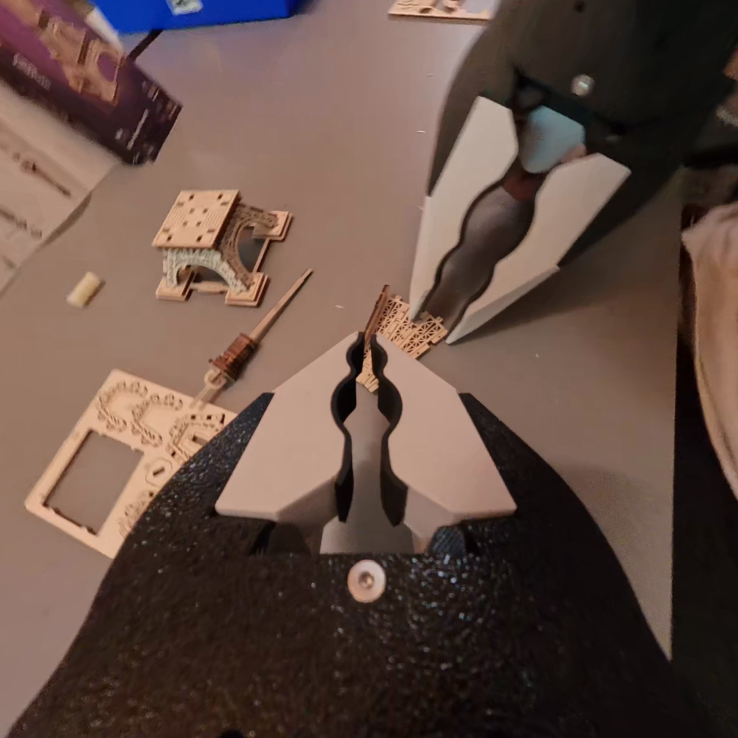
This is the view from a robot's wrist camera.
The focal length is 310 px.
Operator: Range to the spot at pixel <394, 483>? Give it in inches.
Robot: 2.8in
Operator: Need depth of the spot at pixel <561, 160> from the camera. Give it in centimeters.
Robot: 15.1cm
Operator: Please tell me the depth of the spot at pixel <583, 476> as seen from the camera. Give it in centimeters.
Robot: 14.7cm
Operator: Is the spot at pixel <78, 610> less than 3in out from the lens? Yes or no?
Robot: No
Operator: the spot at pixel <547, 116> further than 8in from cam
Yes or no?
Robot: No
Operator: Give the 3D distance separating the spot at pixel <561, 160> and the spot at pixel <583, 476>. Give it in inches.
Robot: 6.0in
